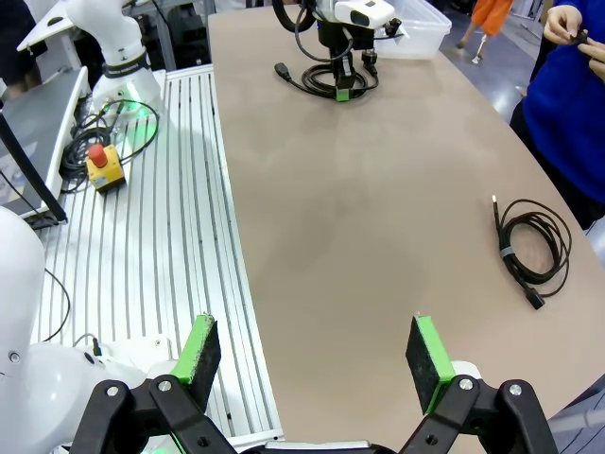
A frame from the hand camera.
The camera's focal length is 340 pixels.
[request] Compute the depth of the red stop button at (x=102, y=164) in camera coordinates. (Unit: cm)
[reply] Roughly 63.5 cm from the viewpoint.
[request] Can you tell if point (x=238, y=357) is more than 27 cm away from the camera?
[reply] yes
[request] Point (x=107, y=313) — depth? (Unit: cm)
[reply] Approximately 53.5 cm.
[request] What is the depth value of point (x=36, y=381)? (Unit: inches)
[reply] 8.5 in or so.
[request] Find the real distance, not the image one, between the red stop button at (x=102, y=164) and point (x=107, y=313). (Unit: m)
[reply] Looks like 0.319 m.
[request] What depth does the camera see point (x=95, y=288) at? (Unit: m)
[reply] Maybe 0.560 m.
